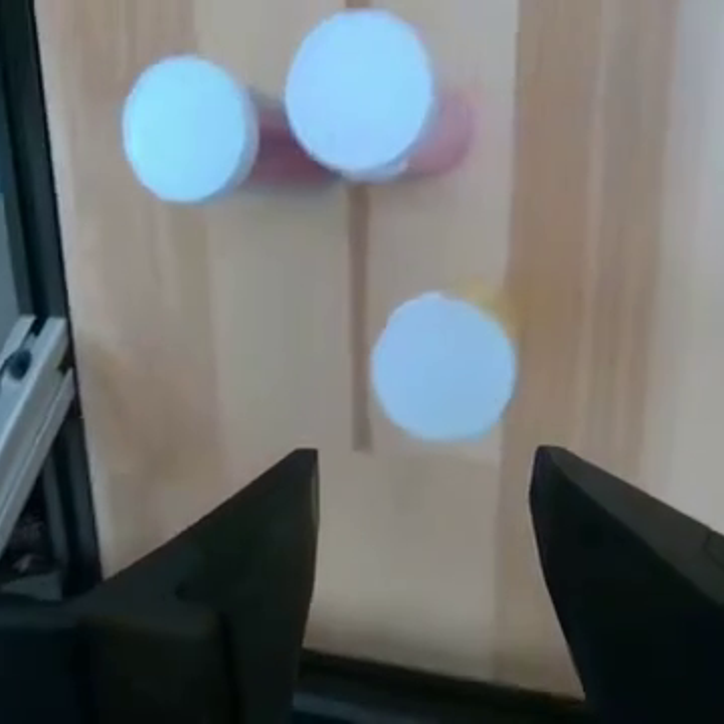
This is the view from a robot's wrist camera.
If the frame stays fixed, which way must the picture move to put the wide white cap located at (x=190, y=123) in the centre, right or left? right
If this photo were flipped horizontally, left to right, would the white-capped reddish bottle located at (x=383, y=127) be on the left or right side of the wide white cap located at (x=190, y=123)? left
